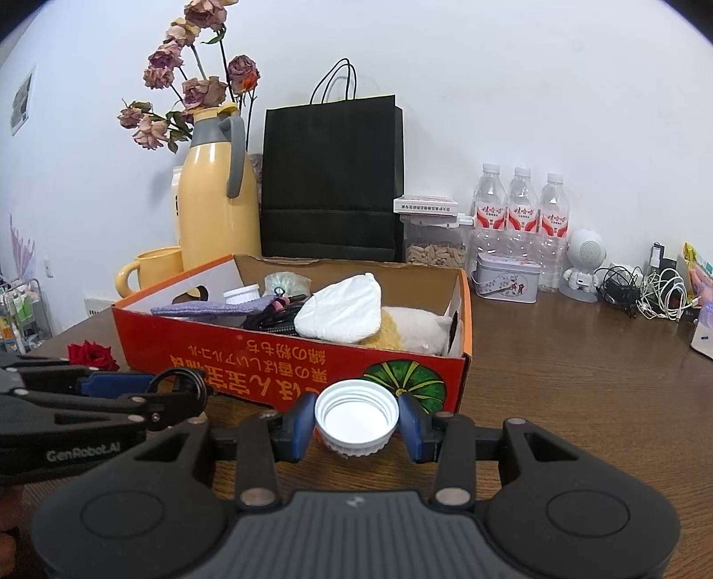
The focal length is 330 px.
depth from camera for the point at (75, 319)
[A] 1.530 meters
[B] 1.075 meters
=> B
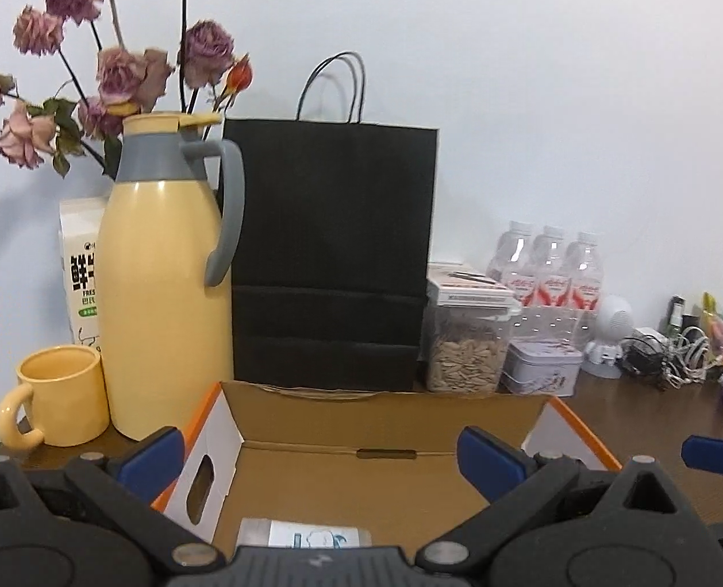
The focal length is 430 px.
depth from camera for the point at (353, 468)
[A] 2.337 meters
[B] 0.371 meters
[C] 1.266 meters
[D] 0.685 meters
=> B
